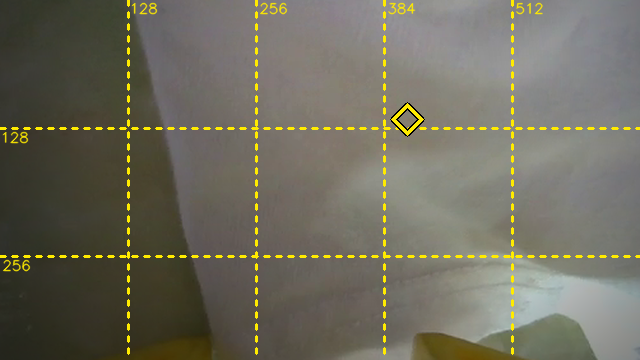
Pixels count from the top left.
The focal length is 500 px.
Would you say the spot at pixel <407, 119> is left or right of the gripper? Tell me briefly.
My answer: right.

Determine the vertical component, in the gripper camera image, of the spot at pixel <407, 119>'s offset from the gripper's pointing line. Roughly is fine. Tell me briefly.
It's 39 millimetres up.

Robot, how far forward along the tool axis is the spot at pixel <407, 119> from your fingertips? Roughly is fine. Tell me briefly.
Approximately 10 millimetres.

